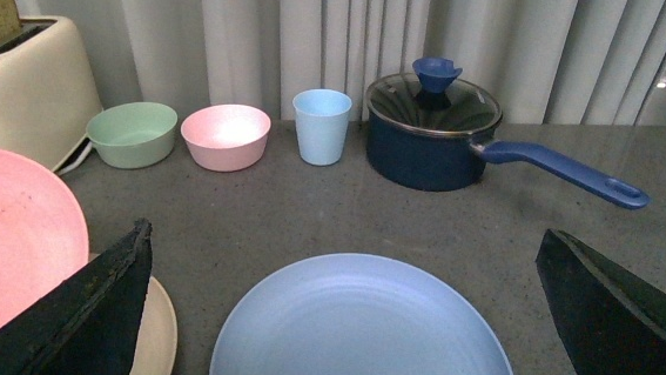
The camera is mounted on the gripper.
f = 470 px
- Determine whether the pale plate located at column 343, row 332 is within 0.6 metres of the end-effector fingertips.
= Yes.
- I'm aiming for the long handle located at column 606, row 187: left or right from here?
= right
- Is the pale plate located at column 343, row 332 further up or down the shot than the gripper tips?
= Down.
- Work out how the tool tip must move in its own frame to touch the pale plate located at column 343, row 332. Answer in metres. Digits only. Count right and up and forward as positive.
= 0.025, -0.269, 0.183
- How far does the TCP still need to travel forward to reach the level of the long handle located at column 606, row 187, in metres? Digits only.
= 0.273
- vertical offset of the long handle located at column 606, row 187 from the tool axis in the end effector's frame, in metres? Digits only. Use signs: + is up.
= -0.185
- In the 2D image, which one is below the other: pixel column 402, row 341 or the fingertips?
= Pixel column 402, row 341.
